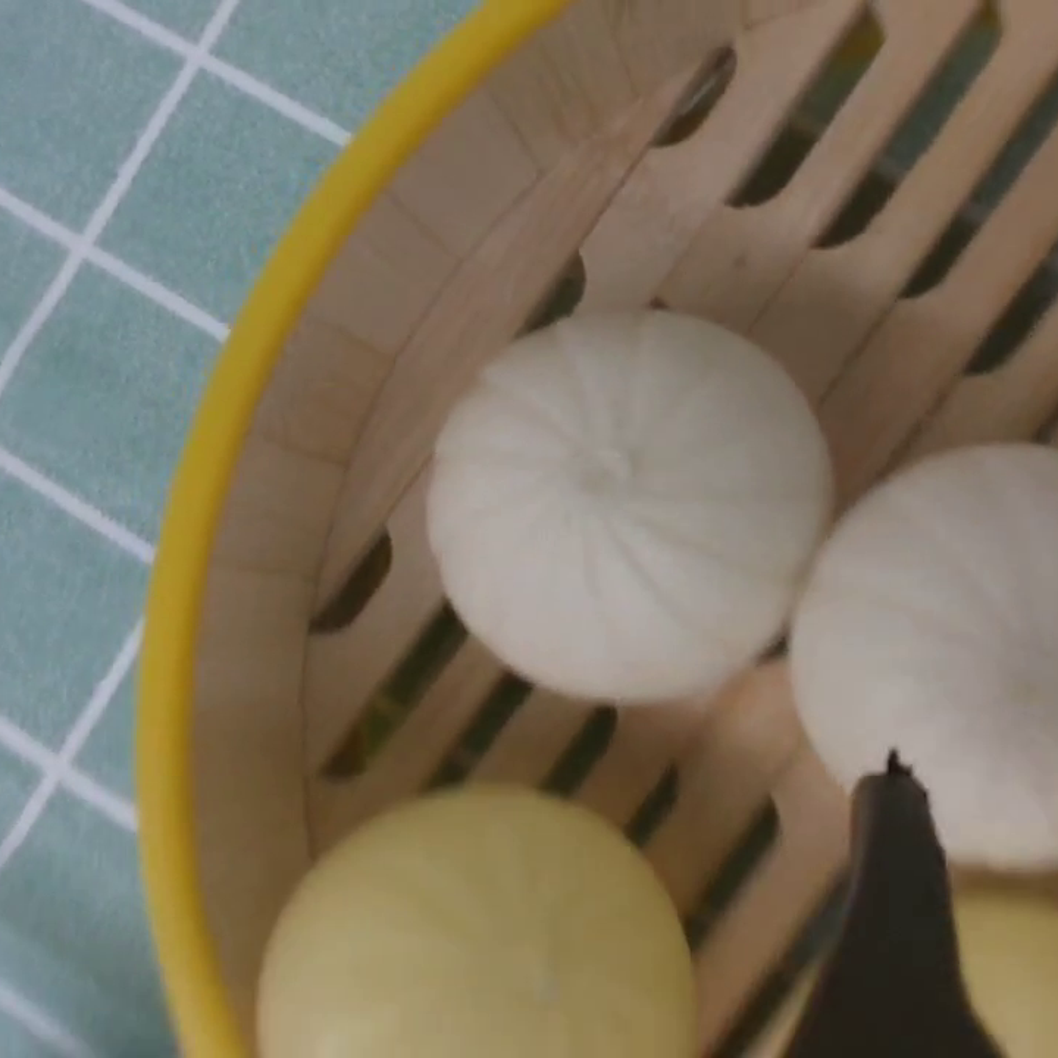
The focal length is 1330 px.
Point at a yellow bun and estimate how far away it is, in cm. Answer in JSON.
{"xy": [481, 938], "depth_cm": 15.4}
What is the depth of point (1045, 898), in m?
0.18
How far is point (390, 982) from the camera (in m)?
0.15
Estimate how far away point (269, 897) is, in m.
0.17
